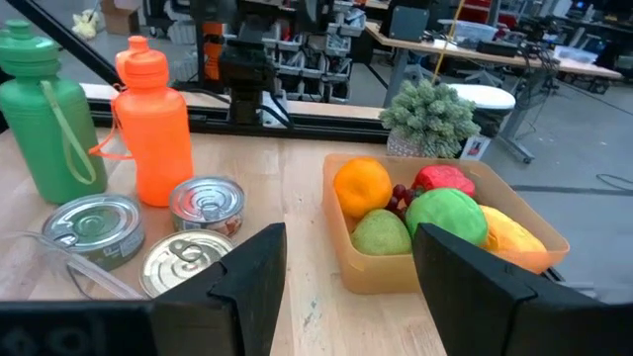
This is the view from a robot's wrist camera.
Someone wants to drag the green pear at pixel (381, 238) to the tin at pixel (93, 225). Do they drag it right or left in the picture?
left

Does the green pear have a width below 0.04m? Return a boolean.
false

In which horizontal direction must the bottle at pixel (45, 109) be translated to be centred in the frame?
right

